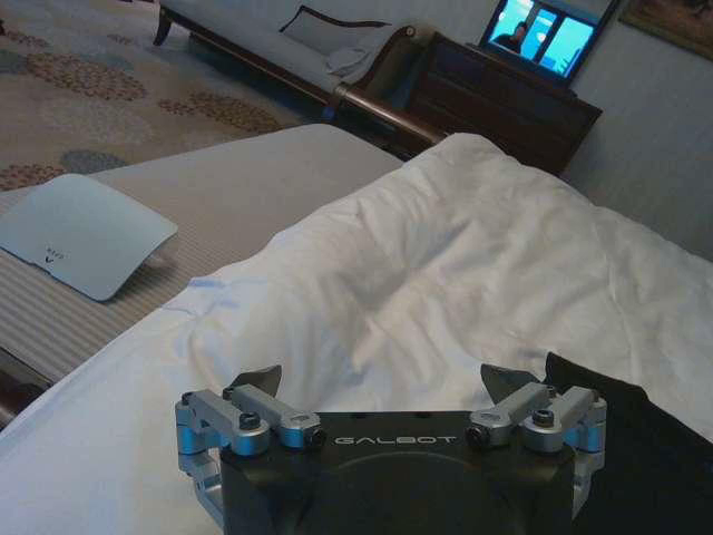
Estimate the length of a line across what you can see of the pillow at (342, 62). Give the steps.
Actual size ≈ 26.6 cm
Edges: (328, 72), (362, 49)
Apparent size = √((362 − 328)² + (72 − 49)²) = 41 px
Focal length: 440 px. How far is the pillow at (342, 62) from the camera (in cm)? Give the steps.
Depth = focal length × actual size ÷ apparent size = 440 × 26.6 ÷ 41 = 285.5 cm
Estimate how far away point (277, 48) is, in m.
2.894
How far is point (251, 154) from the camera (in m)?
1.112
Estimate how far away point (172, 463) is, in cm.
24.0
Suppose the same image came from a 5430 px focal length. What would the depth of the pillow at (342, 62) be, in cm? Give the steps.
Depth = focal length × actual size ÷ apparent size = 5430 × 26.6 ÷ 41 = 3522.9 cm
